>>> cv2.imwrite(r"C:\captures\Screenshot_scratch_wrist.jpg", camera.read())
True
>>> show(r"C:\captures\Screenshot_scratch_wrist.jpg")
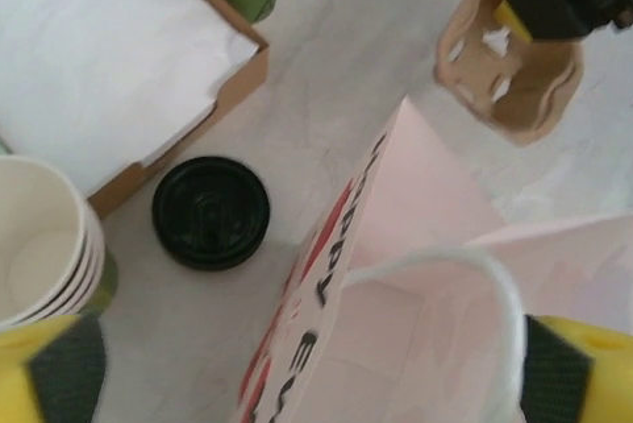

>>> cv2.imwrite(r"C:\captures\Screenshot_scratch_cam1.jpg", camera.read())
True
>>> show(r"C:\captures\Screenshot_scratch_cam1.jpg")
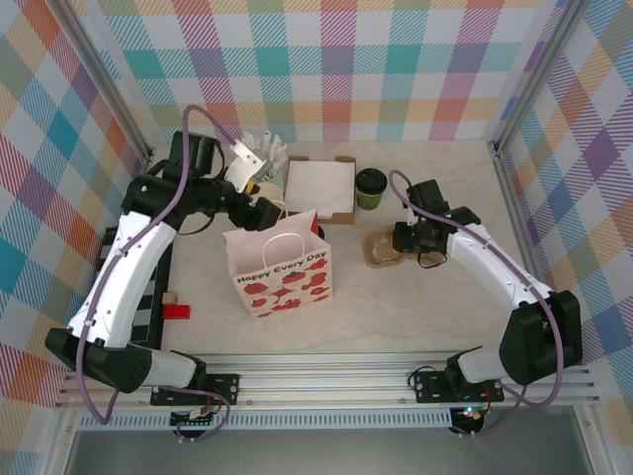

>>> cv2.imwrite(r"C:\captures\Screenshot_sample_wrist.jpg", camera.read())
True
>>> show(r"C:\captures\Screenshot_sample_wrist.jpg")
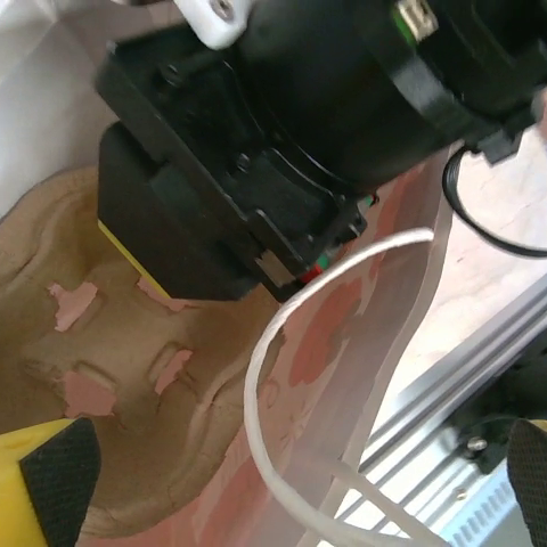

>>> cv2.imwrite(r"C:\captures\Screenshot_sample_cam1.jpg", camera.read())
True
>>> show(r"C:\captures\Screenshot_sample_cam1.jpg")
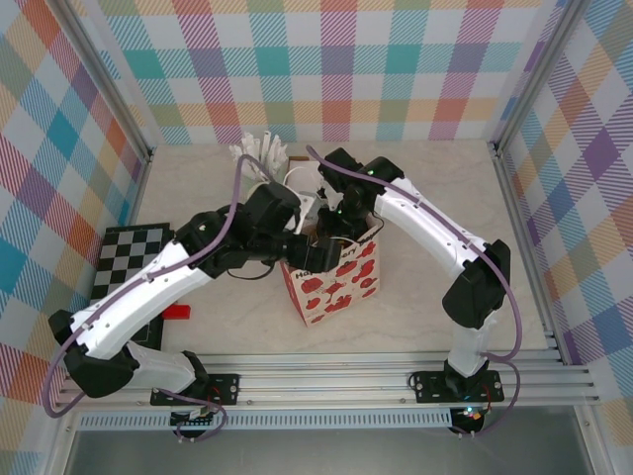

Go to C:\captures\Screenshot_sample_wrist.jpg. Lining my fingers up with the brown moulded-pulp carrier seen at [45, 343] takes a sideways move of 3.6 inches to the left.
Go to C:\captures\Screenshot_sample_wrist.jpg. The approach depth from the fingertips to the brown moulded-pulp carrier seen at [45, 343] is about 2.5 inches.
